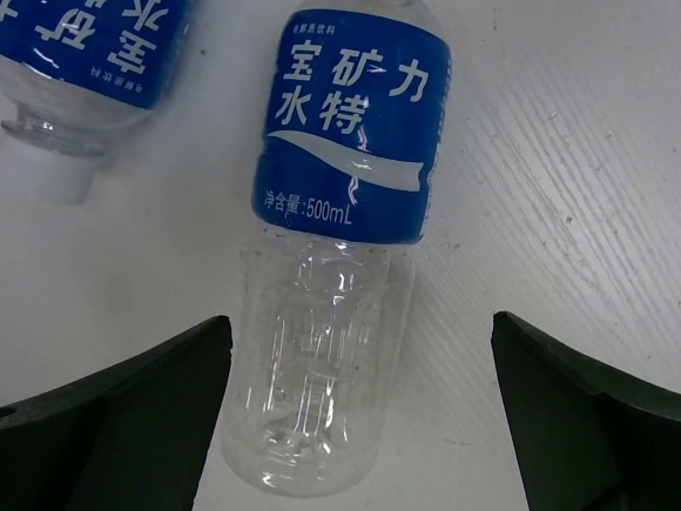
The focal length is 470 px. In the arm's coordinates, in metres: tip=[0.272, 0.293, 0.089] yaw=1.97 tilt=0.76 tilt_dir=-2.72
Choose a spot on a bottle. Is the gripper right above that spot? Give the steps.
Bottle: pixel (341, 213)
Spot straight below the gripper: (369, 291)
Gap right in the picture ≈ -0.006 m
Gap up in the picture ≈ 0.035 m
Picture right, in the arm's axes = (cos(yaw), sin(yaw)) = (cos(1.97), sin(1.97)) = (-0.389, 0.921)
Picture up, in the arm's axes = (-sin(yaw), cos(yaw)) = (-0.921, -0.389)
Move = gap right × picture right + gap up × picture up = -0.006 × (-0.389, 0.921) + 0.035 × (-0.921, -0.389) = (-0.030, -0.019) m
Target = tip + move = (0.272, 0.293) + (-0.030, -0.019) = (0.242, 0.274) m
Length of the move = √((-0.030)² + (-0.019)²) = 0.036 m
Lined up (within 0.02 m)? 0.036 ≥ 0.02, so no
